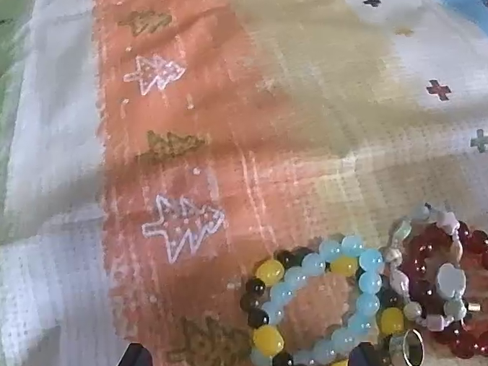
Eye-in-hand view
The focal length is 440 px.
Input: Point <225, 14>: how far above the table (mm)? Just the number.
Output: 0
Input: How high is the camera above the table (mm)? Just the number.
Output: 209
